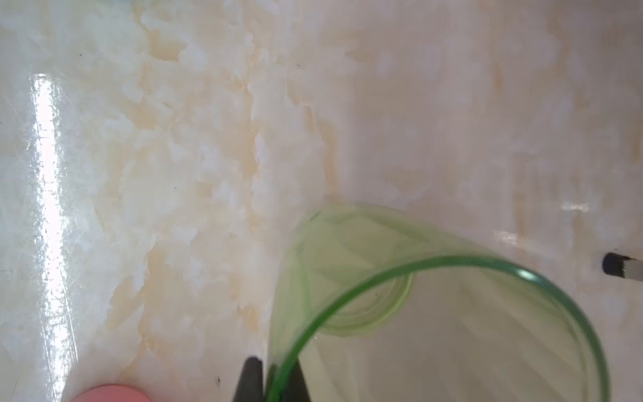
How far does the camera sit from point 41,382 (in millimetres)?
173

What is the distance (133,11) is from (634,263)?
0.366 meters

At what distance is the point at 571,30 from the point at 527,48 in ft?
0.131

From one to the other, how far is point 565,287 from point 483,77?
15.8 cm

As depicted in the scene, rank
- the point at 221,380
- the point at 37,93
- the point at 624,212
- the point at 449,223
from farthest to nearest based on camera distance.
the point at 624,212 > the point at 449,223 > the point at 221,380 > the point at 37,93

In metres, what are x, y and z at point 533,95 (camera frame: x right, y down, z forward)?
(0.146, -0.071, 0.269)

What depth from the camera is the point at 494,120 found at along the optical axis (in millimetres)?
259

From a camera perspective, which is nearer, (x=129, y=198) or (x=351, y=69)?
(x=129, y=198)

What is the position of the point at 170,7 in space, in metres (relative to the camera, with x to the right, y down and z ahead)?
(-0.084, -0.101, 0.178)

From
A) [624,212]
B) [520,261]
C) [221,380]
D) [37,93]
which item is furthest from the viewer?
[624,212]

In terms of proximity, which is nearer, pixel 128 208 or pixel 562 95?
pixel 128 208

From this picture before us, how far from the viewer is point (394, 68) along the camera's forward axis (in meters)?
0.230

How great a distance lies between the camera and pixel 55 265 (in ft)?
0.558

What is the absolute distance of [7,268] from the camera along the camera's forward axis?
0.162 meters

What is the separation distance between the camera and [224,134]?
19.5 cm

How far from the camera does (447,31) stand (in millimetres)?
241

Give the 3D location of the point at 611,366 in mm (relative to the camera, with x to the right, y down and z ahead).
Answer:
(218, 117, 316)

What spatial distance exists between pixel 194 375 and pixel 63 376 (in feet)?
0.231

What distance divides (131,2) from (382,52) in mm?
151

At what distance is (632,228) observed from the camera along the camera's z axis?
1.022 feet

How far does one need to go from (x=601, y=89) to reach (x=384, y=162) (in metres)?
0.182

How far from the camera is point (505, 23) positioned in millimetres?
256

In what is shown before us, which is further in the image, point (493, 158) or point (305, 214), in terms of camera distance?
point (493, 158)
